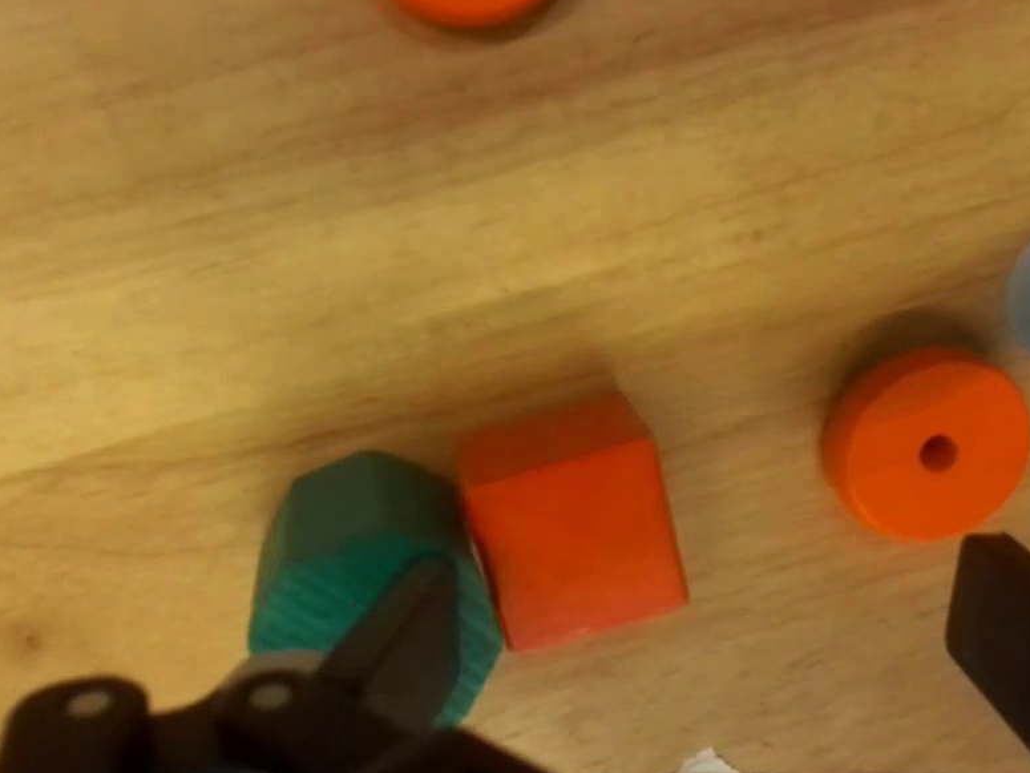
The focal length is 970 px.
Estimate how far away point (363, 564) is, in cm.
14.7
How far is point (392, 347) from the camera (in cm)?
17.5
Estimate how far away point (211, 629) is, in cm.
19.0
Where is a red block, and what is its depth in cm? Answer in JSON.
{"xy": [585, 539], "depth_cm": 15.7}
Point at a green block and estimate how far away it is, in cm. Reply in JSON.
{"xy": [366, 515], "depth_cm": 15.4}
